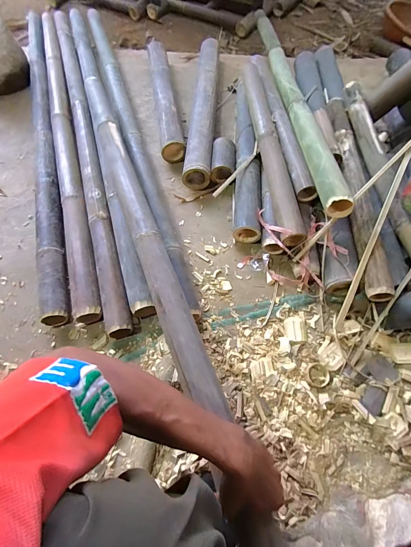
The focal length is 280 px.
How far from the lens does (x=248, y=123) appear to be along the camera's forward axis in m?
0.89

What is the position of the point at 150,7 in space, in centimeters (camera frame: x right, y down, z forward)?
(-33.3, -162.1, 170.8)

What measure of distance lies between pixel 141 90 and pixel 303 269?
3.215 ft

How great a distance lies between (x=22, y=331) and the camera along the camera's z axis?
66.5 cm

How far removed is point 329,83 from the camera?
961 mm

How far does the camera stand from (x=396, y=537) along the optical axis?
1.412 feet

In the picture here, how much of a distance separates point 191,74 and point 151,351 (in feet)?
3.77

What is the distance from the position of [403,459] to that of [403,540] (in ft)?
0.41

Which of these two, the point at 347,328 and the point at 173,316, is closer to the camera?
the point at 173,316

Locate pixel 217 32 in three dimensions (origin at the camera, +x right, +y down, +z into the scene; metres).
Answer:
(0.071, -1.472, 1.714)

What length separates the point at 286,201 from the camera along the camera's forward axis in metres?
0.68

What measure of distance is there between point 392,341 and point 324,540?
1.251 ft

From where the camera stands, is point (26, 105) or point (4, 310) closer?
point (4, 310)

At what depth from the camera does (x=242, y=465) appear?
0.34m

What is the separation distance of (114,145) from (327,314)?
701mm

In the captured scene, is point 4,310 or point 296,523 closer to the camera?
point 296,523

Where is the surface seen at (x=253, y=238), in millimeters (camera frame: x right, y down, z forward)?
(126, -92, 737)

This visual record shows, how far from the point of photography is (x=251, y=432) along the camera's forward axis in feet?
1.78

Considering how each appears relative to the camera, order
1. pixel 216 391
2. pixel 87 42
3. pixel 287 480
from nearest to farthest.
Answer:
1. pixel 216 391
2. pixel 287 480
3. pixel 87 42

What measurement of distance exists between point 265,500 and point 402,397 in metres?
0.37

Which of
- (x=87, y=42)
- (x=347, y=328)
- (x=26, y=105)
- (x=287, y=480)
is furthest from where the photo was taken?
(x=87, y=42)

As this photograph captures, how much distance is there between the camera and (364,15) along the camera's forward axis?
166.3cm

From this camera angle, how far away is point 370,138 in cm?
74.9
